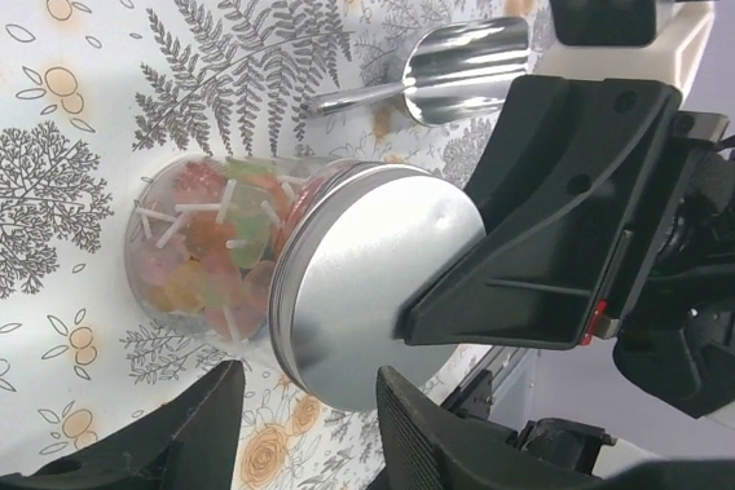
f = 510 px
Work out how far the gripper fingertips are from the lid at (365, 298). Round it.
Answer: About 3 cm.
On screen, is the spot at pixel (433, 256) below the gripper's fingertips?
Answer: No.
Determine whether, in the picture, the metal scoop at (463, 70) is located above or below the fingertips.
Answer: Above.
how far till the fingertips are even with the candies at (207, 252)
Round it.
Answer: About 5 cm.
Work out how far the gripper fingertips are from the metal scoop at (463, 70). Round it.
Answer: About 26 cm.
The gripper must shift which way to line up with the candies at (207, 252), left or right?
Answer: Left.
